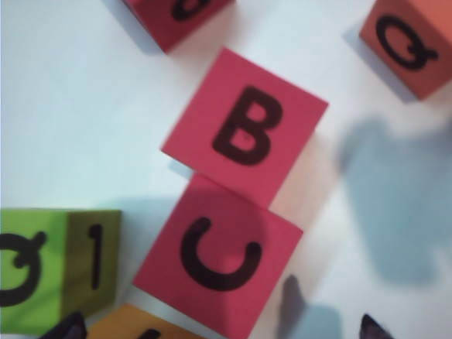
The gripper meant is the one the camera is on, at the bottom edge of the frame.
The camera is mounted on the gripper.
Is the pink-red block seen at [215, 261] less than 90 millimetres from the gripper's fingertips?

Yes

how far left right up down to get on the orange cube seen at [429, 39]
Report lengths in millimeters. A rough figure will do. Write numbers in words.

Right eighty-two millimetres; up sixty-one millimetres

How far should I advance the hand so its fingertips are level with the lime green block seen at [57, 252] (millimeters)? A rough figure will do. Write numbers in words.

Forty-seven millimetres

